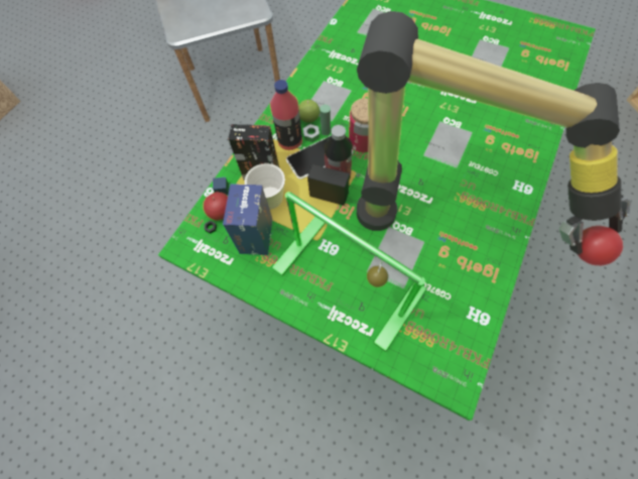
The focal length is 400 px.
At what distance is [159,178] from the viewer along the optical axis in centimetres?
182.6

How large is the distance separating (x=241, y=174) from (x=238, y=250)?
0.718 ft

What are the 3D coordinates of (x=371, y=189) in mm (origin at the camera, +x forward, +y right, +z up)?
(786, 102, 100)

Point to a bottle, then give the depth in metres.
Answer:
(286,117), 0.920 metres

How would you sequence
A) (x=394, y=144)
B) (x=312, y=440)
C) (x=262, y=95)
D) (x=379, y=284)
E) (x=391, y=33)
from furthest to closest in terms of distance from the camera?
1. (x=262, y=95)
2. (x=312, y=440)
3. (x=379, y=284)
4. (x=394, y=144)
5. (x=391, y=33)

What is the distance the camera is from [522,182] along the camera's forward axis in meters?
0.972

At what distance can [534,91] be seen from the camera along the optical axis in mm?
586

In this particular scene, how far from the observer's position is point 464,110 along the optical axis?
1.070 metres

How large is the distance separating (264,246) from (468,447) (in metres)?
1.012

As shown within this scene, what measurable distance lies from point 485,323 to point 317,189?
0.457 m

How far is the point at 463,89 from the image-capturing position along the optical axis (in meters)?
0.563

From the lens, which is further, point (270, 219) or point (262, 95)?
point (262, 95)

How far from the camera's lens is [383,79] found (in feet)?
1.739

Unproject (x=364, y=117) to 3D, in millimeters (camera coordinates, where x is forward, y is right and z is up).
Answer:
(917, 104, 282)

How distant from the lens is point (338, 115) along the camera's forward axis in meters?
1.079

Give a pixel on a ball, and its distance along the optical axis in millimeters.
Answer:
(377,276), 729 millimeters

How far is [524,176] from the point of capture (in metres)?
0.978

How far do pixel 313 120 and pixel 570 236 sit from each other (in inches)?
25.42

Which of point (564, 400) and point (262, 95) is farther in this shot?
point (262, 95)

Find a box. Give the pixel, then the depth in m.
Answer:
(248, 219), 0.784 m
